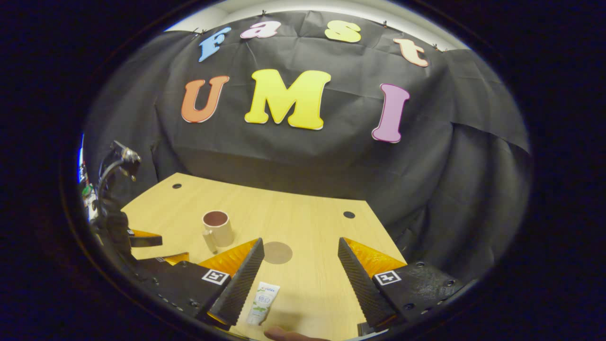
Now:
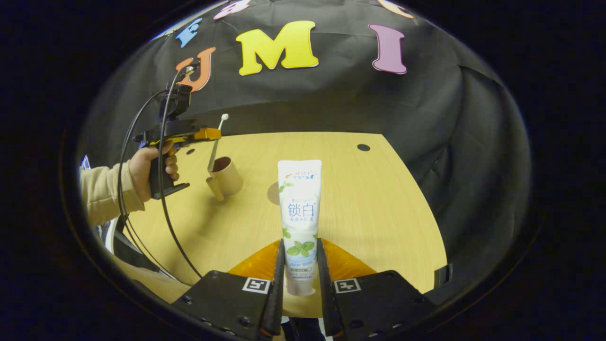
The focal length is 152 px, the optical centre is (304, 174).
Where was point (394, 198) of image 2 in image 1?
hidden
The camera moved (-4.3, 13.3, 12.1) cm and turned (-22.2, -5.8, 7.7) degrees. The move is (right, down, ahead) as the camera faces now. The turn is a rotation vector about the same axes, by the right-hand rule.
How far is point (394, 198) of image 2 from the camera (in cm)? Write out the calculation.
Match in image 1: hidden, so can't triangulate
Depth ~ 36.5 cm
